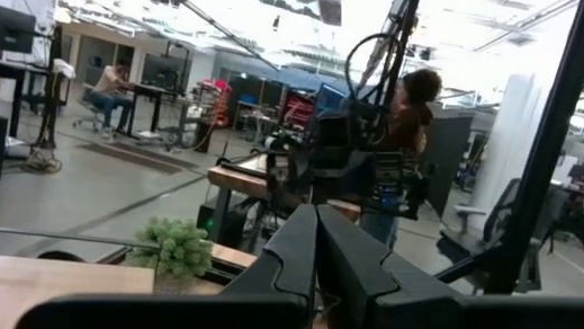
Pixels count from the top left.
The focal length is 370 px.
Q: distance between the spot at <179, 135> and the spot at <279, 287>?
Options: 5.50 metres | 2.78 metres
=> 5.50 metres
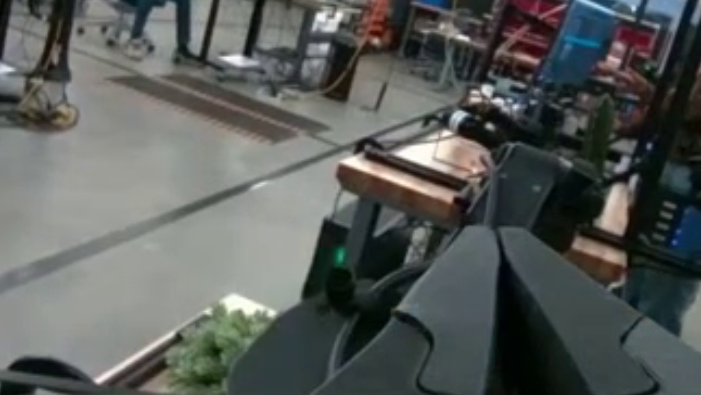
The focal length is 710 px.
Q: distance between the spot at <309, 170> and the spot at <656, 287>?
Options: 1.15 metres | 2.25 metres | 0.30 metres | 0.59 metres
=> 2.25 metres
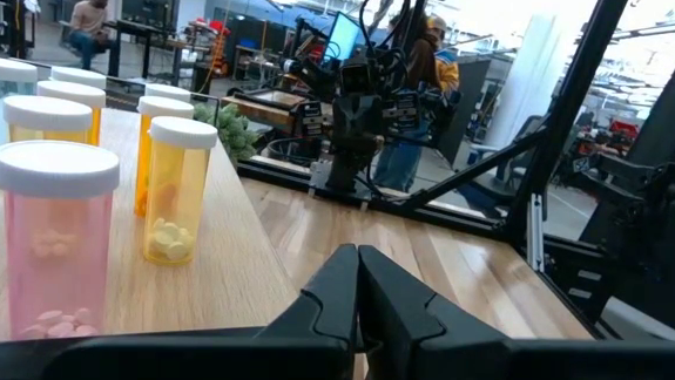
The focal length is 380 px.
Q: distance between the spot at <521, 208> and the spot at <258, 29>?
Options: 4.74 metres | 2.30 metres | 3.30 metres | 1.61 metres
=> 4.74 metres
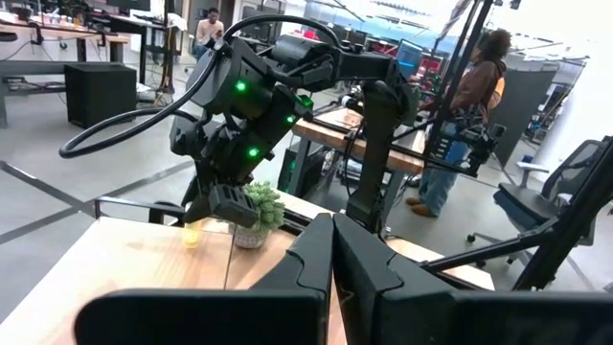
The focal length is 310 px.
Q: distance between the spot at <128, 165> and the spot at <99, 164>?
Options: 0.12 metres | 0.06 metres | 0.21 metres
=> 0.21 metres
